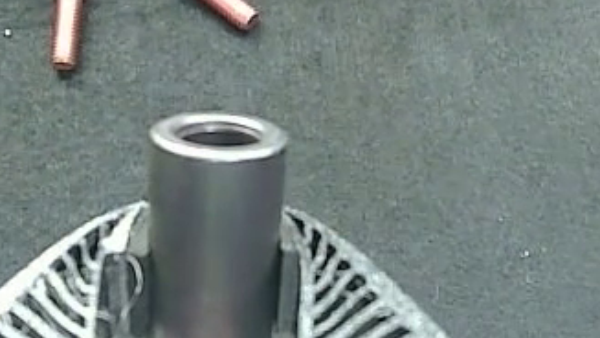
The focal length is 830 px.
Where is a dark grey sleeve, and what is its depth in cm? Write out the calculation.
Pixel: (215, 247)
Opposite edges: (149, 250), (279, 254)
Span in the image = √((279 - 149)² + (254 - 250)²) = 130 px
Real span ≈ 1.9 cm
Depth = focal length · real span / span in the image = 830 · 1.9 / 130 = 12.1 cm
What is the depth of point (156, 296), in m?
0.122
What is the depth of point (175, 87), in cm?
30.1
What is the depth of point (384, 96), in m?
0.289
